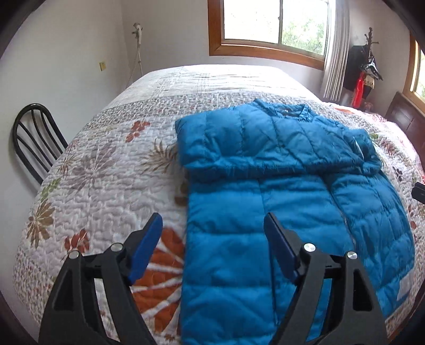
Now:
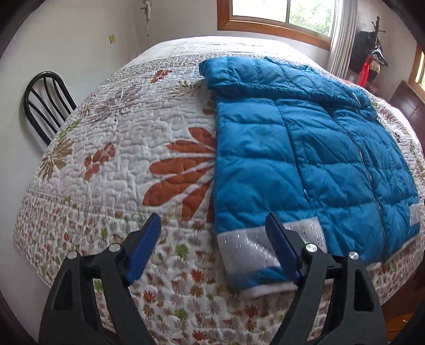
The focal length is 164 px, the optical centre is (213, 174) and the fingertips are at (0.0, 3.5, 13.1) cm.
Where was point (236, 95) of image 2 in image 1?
[214, 179]
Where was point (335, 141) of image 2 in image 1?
[326, 245]
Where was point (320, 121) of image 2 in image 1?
[313, 215]
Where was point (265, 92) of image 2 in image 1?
[249, 172]
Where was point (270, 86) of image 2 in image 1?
[257, 160]
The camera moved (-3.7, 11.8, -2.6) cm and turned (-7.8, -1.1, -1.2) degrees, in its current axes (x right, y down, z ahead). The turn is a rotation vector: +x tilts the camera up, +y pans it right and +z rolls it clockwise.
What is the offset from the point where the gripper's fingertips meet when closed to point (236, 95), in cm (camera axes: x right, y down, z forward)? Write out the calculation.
Match in image 1: (214, 179)
Lens distortion: too large to triangulate
Estimated depth: about 26.9 cm
Right of the camera: about 4.2 cm
Down from the camera: about -14.2 cm
Offset = (right, down, depth) - fingertips = (4.2, -14.2, 26.9) - (0.0, 3.5, 13.1) = (4.2, -17.7, 13.8) cm
Would the fingertips close on that exact spot? no
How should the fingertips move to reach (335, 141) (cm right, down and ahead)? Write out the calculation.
Match in image 1: (326, 245)
Lens distortion: too large to triangulate
Estimated depth: about 18.7 cm
Right of the camera: about 17.9 cm
Down from the camera: about -4.9 cm
Offset = (right, down, depth) - fingertips = (17.9, -4.9, 18.7) - (0.0, 3.5, 13.1) = (17.9, -8.4, 5.6) cm
Would the fingertips close on that exact spot? no
